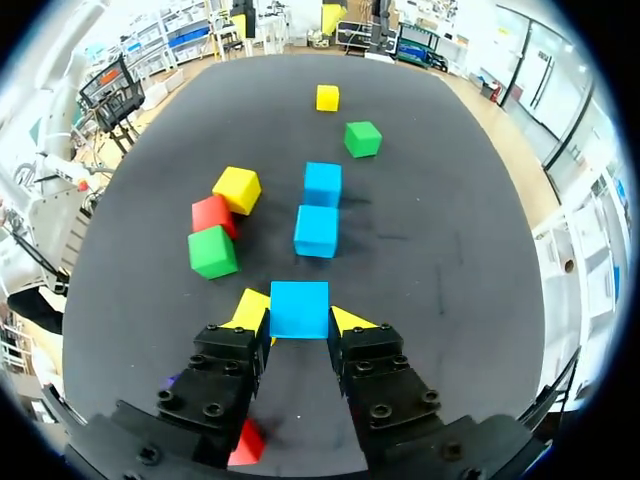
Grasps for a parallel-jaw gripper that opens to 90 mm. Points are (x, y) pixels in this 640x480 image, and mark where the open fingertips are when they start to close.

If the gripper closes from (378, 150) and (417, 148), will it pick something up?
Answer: No

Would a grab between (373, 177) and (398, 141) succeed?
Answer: No

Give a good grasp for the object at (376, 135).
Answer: [[338, 148], [383, 143]]

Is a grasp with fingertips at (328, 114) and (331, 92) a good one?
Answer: Yes

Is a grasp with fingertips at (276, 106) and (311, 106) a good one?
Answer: No

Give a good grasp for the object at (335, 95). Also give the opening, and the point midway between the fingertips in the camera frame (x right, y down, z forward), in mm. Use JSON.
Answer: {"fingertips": [[310, 101], [344, 103]], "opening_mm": 51, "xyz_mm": [32, -194, 270]}

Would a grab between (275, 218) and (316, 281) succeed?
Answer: No

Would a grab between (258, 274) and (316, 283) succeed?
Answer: No

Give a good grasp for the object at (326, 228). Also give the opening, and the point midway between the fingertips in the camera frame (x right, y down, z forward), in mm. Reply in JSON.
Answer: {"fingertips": [[284, 234], [347, 240]], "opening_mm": 53, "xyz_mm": [8, 4, 176]}

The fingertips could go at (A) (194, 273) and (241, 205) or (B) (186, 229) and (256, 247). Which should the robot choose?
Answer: B

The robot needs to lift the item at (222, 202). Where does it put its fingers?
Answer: [[184, 222], [271, 217]]

